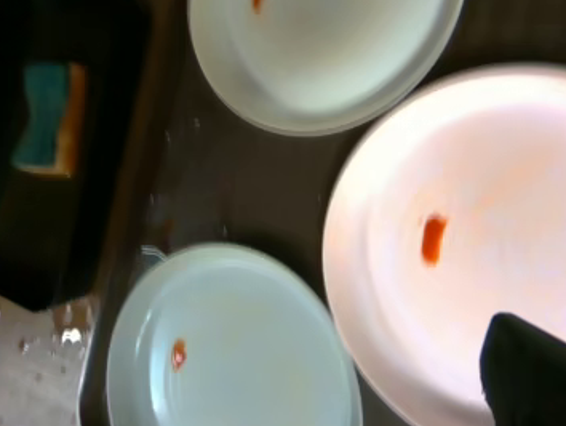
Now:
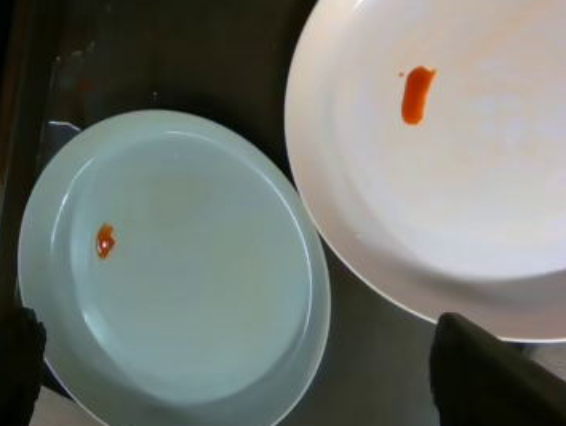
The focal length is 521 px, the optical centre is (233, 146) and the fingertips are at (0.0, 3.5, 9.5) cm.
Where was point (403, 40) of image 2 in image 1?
[422, 195]
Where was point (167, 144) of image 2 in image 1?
[230, 274]
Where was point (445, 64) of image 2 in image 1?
[456, 216]
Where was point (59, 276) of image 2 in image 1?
[140, 382]
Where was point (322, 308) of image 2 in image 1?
out of view
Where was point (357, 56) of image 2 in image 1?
[383, 207]
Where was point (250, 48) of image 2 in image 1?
[299, 196]
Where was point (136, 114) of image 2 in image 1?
[208, 247]
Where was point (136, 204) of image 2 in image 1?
[206, 324]
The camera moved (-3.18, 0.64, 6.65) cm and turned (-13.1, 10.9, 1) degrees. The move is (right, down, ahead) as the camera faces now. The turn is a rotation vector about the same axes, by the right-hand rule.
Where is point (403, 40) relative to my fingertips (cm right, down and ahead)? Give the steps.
In image 1: (422, 195)
Lens distortion: small
Corrected for the turn = (422, 195) rotated by (13.1, -10.9, -1) degrees = (316, 73)
Disparity in x = 316 - 403 = -87 px
Pixels from centre = 316 - 233 = 83 px
Depth = (focal length * move right - pixels from centre * move ahead) / disparity = (521 * (-3.18) - 83 * 6.65) / (-87) = (-1656.78 - 551.95) / (-87) = -2208.73 / (-87) = 25.4 cm
Right of the camera = (x - centre x) * depth / focal length = (403 - 233) * 25.4 / 521 = 8.3 cm
Down from the camera = (y - centre y) * depth / focal length = (40 - 146) * 25.4 / 521 = -5.2 cm
From the fingertips = (right, down, depth) - fingertips = (8.3, -5.2, 25.4) - (0.0, 3.5, 9.5) = (8.3, -8.7, 15.9) cm
Between the fingers? no
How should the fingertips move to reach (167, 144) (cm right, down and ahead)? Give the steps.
In image 1: (230, 274)
Lens distortion: small
Corrected for the turn = (230, 274) rotated by (13.1, -10.9, -1) degrees = (132, 154)
Disparity in x = 132 - 167 = -35 px
Pixels from centre = 132 - 233 = -101 px
Depth = (focal length * move right - pixels from centre * move ahead) / disparity = (521 * (-3.18) - (-101) * 6.65) / (-35) = (-1656.78 - (-671.65)) / (-35) = -985.13 / (-35) = 28.1 cm
Right of the camera = (x - centre x) * depth / focal length = (167 - 233) * 28.1 / 521 = -3.6 cm
Down from the camera = (y - centre y) * depth / focal length = (144 - 146) * 28.1 / 521 = -0.1 cm
From the fingertips = (right, down, depth) - fingertips = (-3.6, -0.1, 28.1) - (0.0, 3.5, 9.5) = (-3.6, -3.6, 18.6) cm
Between the fingers? no
